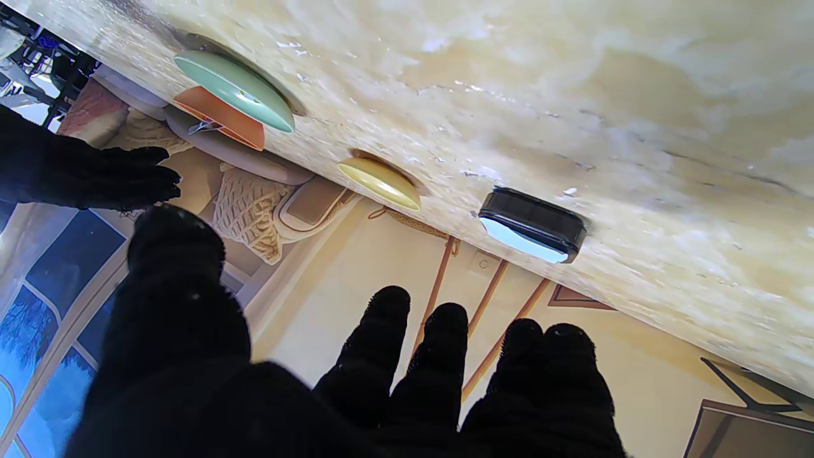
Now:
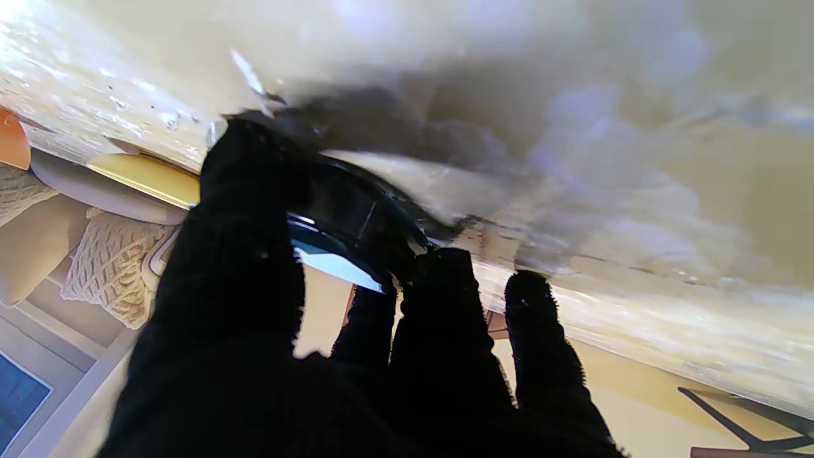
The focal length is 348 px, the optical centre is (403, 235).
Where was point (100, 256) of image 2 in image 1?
[237, 204]
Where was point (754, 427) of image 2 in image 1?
[754, 393]
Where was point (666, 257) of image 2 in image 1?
[712, 274]
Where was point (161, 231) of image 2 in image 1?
[284, 189]
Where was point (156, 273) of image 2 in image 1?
[286, 224]
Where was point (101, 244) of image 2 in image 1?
[237, 195]
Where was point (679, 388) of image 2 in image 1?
[701, 358]
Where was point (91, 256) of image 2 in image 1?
[230, 203]
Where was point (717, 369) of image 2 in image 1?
[731, 342]
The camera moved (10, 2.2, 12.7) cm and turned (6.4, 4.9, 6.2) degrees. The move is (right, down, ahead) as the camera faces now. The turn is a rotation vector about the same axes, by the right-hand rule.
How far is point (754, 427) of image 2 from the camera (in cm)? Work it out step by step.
Same point in image 1: (754, 393)
Lens distortion: too large to triangulate
Depth ≈ 30.4 cm
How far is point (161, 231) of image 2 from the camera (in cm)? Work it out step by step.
Same point in image 1: (284, 189)
Lens distortion: small
Corrected for the turn = (284, 189) rotated by (-6.4, -4.9, -6.2) degrees = (248, 242)
Disparity in x = 248 − 161 = 87 px
Pixels from centre = 248 − 403 = -155 px
Depth = (focal length × move right − pixels from centre × move ahead) ÷ disparity = (348 × 10 − (-155) × 12.7) ÷ 87 = (3480 − (-1968.5)) ÷ 87 = 5448.5 ÷ 87 = 62.6 cm
